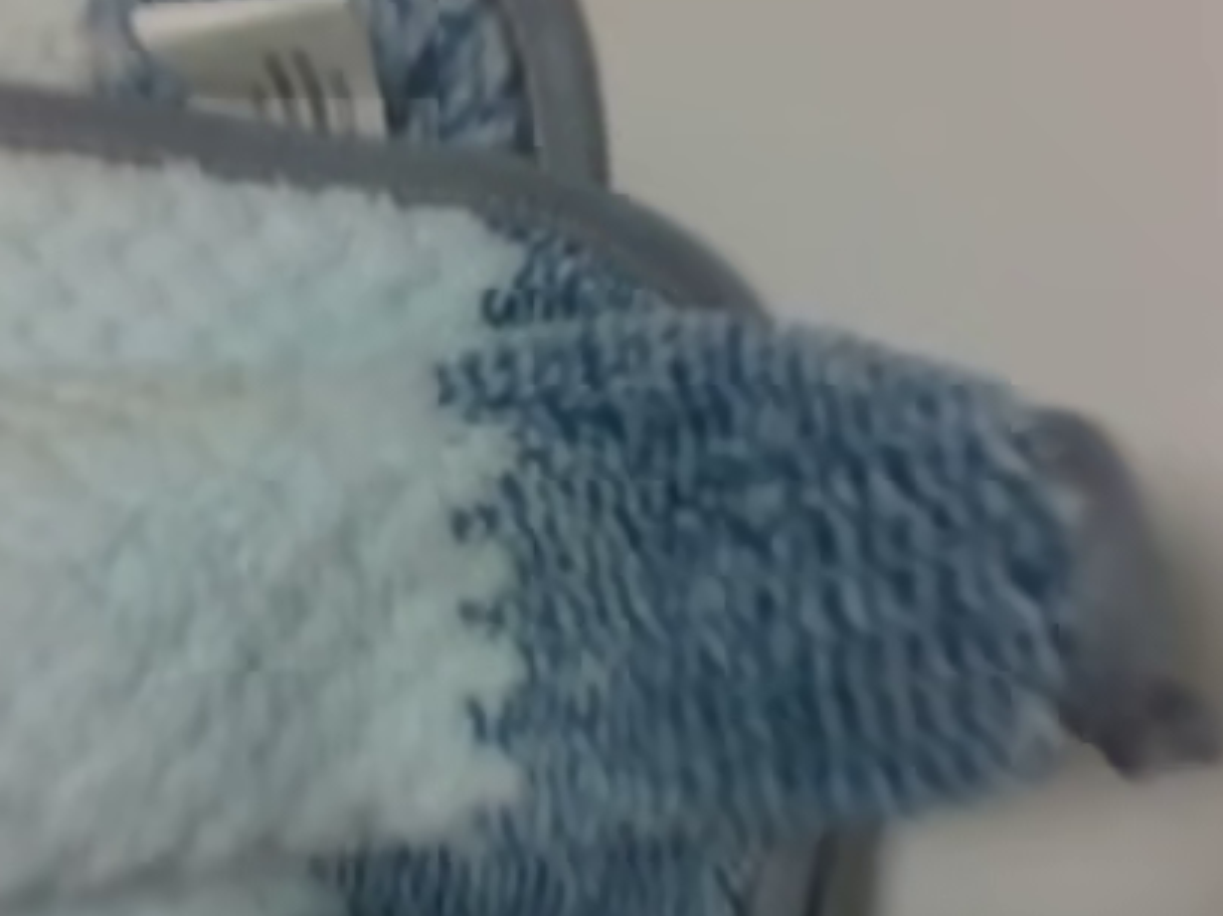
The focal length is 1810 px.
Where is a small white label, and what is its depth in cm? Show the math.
Position in the image: (266, 55)
Endpoints: (181, 77), (375, 61)
Size in pixels = √((375 - 181)² + (77 - 61)²) = 195 px
Real size ≈ 1.9 cm
Depth = focal length × real size / size in pixels = 1810 × 1.9 / 195 = 17.6 cm
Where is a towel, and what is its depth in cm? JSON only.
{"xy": [82, 595], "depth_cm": 14.0}
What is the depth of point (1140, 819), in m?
0.21
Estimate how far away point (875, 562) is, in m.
0.13
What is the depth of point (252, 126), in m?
0.18
